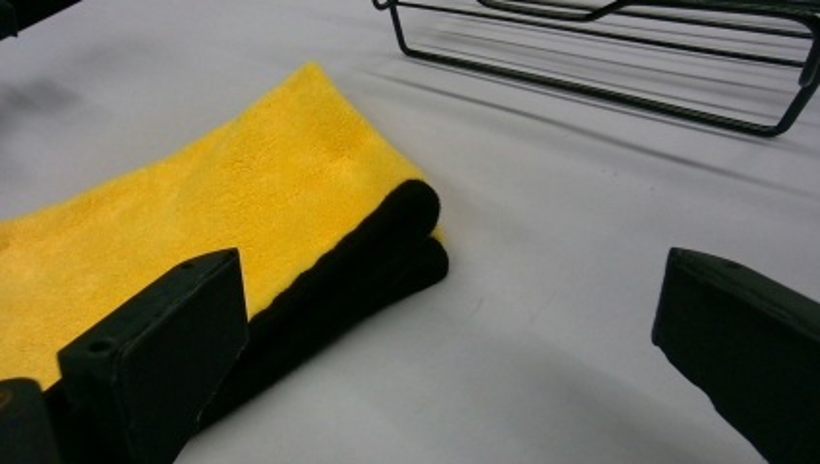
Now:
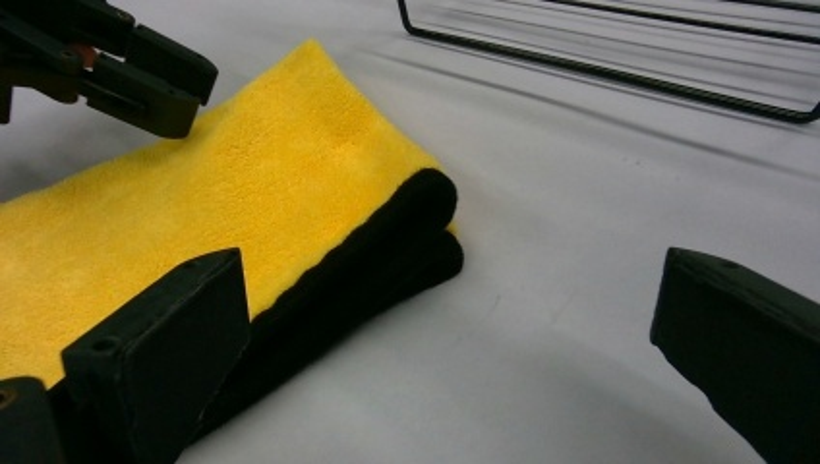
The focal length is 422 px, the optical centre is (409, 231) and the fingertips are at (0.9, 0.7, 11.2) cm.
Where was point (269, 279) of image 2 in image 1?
[267, 282]
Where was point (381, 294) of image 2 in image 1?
[371, 296]
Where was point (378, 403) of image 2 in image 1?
[367, 397]
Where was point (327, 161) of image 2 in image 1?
[324, 174]
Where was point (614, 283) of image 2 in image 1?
[591, 286]
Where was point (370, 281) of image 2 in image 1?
[360, 283]
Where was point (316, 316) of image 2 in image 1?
[310, 316]
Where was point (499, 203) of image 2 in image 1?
[484, 213]
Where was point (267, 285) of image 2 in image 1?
[265, 287]
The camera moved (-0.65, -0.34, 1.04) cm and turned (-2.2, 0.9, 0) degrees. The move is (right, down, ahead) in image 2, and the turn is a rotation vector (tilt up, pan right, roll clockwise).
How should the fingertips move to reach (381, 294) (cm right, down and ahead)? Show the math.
Same point in image 1: (371, 296)
Lens distortion: small, but the parallax is too slight for a reliable depth
Depth by eye ≈ 14.0 cm
Right of the camera = (x - centre x) × depth / focal length = (381 - 409) × 14.0 / 422 = -0.9 cm
Down from the camera = (y - centre y) × depth / focal length = (294 - 231) × 14.0 / 422 = 2.1 cm
Offset = (right, down, depth) - fingertips = (-0.9, 2.1, 14.0) - (0.9, 0.7, 11.2) = (-1.8, 1.4, 2.8) cm
Would the fingertips close on that exact spot? no
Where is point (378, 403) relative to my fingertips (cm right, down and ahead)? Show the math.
Same point in image 1: (367, 397)
Lens distortion: small
With the camera's turn undone = (367, 397) rotated by (2.2, -0.9, 0) degrees = (361, 379)
Disparity in y = 379 - 403 = -24 px
Pixels from centre = 379 - 231 = 148 px
Depth = (focal length × move down - pixels from centre × move ahead) / disparity = (422 × (-0.34) - 148 × 1.04) / (-24) = (-143.48 - 153.92) / (-24) = -297.4 / (-24) = 12.4 cm
Right of the camera = (x - centre x) × depth / focal length = (378 - 409) × 12.4 / 422 = -0.9 cm
Down from the camera = (y - centre y) × depth / focal length = (403 - 231) × 12.4 / 422 = 5.1 cm
Offset = (right, down, depth) - fingertips = (-0.9, 5.1, 12.4) - (0.9, 0.7, 11.2) = (-1.8, 4.4, 1.2) cm
Would the fingertips close on that exact spot? no
